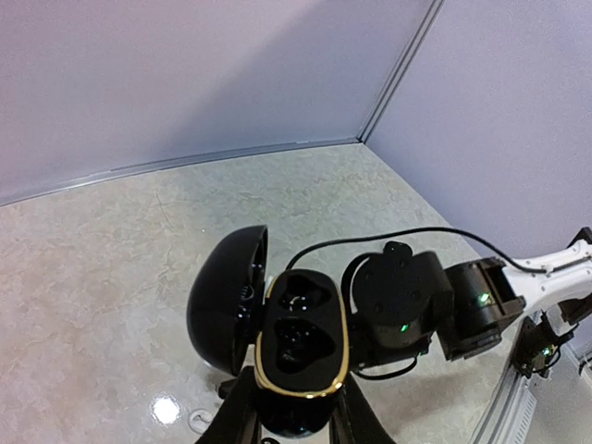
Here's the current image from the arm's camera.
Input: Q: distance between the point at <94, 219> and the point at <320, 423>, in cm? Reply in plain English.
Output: Around 47.6 centimetres.
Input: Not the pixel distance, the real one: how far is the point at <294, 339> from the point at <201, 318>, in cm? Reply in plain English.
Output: roughly 2.4 centimetres
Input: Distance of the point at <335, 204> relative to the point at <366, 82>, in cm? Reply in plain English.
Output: About 40.8 centimetres.
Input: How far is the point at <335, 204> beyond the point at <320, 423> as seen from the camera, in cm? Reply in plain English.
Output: The point at <335, 204> is farther by 60.4 centimetres.
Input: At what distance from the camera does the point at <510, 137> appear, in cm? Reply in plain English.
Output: Roughly 68.2 centimetres.
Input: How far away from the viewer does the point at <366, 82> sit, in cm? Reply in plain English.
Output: Maybe 82.7 centimetres.
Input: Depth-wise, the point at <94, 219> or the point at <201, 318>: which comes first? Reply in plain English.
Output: The point at <201, 318>, it seems.
